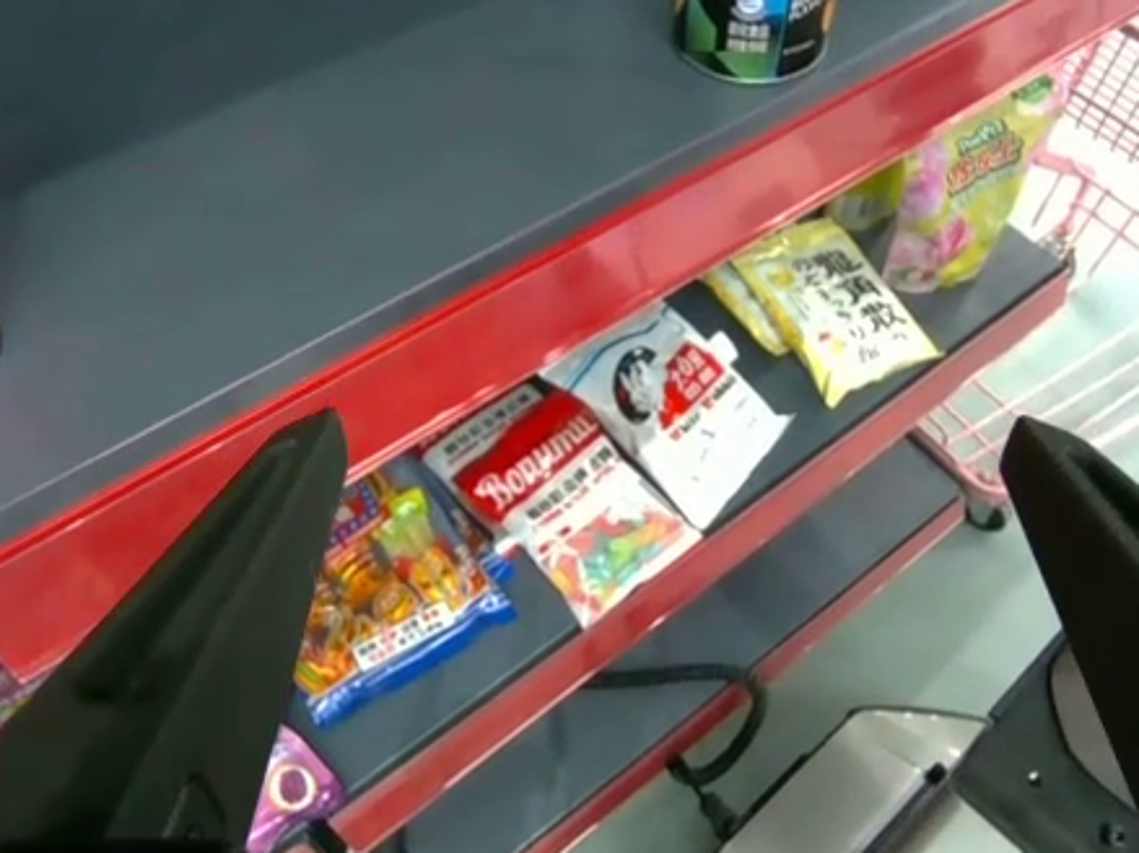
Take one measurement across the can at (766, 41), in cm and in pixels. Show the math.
True size ≈ 6.2 cm
Opposite edges: (675, 41), (823, 41)
Size in pixels = 823 - 675 = 148 px
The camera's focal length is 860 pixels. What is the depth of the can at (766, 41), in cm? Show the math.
Distance from the camera = focal length × true size / size in pixels = 860 × 6.2 / 148 = 36.0 cm
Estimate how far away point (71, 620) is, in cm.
25.9
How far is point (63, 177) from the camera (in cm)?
32.2
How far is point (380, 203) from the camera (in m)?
0.315
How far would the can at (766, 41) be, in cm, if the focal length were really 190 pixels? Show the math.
Distance from the camera = focal length × true size / size in pixels = 190 × 6.2 / 148 = 8.0 cm
